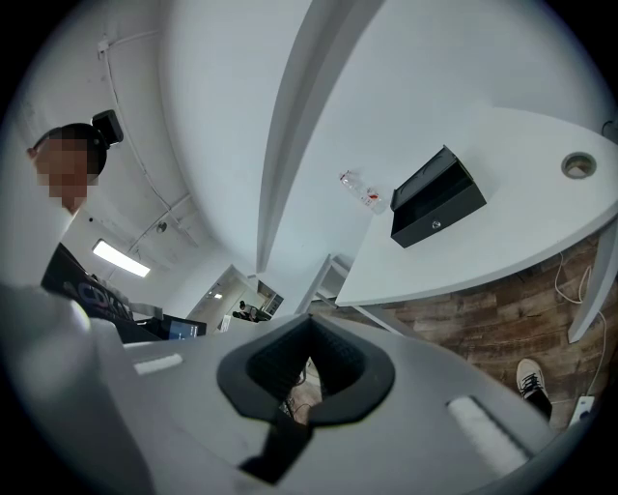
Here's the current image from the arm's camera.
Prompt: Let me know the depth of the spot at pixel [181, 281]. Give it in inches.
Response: Approximately 104.1 in.

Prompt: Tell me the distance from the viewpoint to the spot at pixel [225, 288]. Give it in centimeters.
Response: Its depth is about 460.0 cm.

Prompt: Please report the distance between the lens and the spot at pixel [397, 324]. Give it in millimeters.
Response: I'd say 492 mm.

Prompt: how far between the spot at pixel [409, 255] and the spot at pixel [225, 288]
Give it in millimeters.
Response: Approximately 5583 mm.

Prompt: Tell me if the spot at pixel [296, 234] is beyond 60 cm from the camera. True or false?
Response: True

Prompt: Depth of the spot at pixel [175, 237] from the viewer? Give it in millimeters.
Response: Its depth is about 2361 mm.

